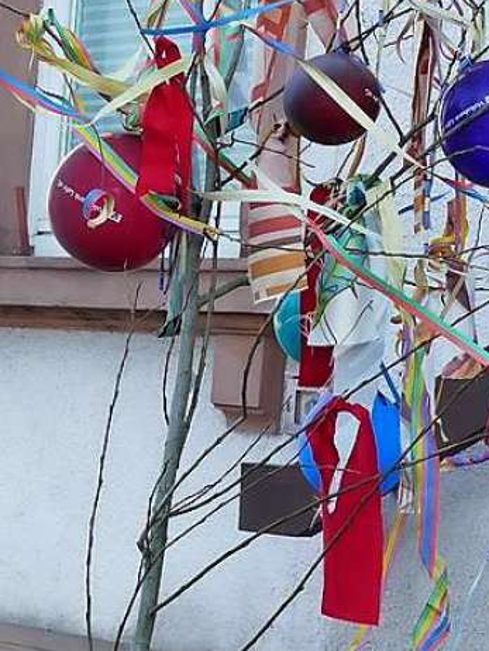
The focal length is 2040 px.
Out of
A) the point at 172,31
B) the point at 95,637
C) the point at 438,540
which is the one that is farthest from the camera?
the point at 95,637

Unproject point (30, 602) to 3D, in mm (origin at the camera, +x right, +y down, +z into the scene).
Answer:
(-515, 665, 4895)

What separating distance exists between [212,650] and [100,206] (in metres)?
1.83

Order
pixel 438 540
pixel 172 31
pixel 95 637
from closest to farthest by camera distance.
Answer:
pixel 172 31
pixel 438 540
pixel 95 637

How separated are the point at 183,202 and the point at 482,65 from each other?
45 cm

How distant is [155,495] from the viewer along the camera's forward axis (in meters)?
2.83

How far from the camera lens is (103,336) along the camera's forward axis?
474cm

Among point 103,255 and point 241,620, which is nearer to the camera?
point 103,255

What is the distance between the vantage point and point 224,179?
9.22ft

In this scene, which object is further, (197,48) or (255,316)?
(255,316)

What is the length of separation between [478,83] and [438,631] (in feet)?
2.67

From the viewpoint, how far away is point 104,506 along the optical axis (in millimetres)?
4715

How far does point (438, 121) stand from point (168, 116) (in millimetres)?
418

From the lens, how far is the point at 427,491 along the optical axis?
302 centimetres

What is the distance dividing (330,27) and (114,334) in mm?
1944

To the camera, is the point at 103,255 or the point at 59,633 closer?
the point at 103,255

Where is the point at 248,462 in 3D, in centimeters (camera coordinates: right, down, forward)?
(1, 28, 421)

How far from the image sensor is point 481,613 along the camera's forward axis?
11.9ft

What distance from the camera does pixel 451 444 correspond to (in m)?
3.42

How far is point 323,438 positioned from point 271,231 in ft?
1.00

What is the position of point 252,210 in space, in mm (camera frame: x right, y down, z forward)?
(12, -166, 2945)

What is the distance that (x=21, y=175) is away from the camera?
521cm

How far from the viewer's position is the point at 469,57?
2.89 m
